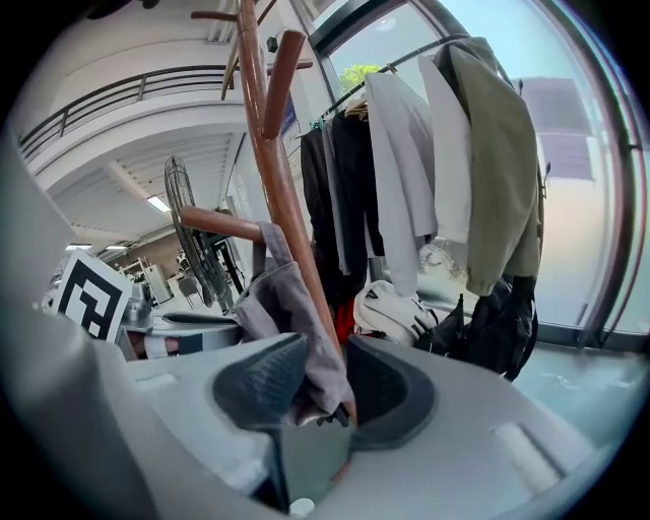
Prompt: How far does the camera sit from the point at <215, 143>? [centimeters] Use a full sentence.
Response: In this image, the depth of the point at <215, 143> is roughly 179.9 centimeters.

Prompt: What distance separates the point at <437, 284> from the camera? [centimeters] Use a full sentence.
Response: In this image, the depth of the point at <437, 284> is roughly 116.2 centimeters.

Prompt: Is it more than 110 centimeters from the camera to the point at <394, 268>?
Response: Nope.

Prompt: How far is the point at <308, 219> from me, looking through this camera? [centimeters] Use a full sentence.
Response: The point at <308, 219> sits 127.8 centimeters from the camera.

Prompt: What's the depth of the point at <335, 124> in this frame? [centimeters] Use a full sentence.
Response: In camera coordinates, the point at <335, 124> has a depth of 47.1 centimeters.

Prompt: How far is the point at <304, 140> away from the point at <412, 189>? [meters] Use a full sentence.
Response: The distance separating the point at <304, 140> and the point at <412, 189> is roughly 0.556 meters.

